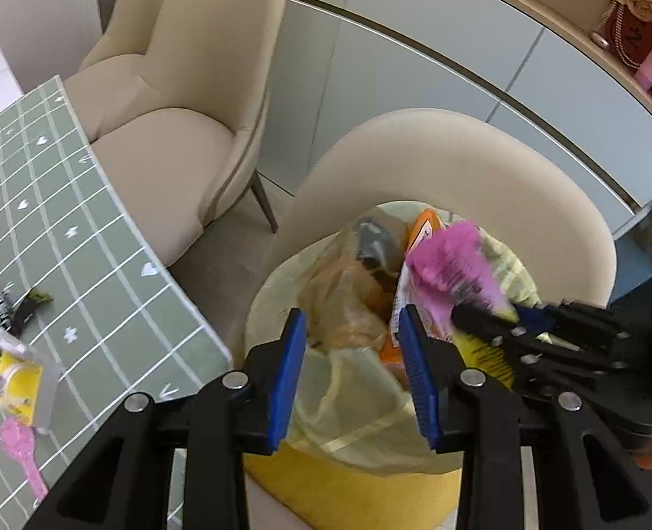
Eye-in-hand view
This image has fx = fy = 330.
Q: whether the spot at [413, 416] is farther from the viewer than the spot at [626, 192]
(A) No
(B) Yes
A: (A) No
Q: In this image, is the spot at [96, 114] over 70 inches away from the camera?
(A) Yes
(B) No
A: (B) No
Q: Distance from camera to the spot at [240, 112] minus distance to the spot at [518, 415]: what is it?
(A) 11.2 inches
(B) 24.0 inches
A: (B) 24.0 inches
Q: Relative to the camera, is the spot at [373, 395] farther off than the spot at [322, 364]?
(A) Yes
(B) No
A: (B) No
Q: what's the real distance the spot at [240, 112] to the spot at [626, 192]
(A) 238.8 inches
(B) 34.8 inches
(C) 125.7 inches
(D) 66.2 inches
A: (B) 34.8 inches
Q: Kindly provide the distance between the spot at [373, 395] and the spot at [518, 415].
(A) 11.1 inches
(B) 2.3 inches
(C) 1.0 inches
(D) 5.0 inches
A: (D) 5.0 inches
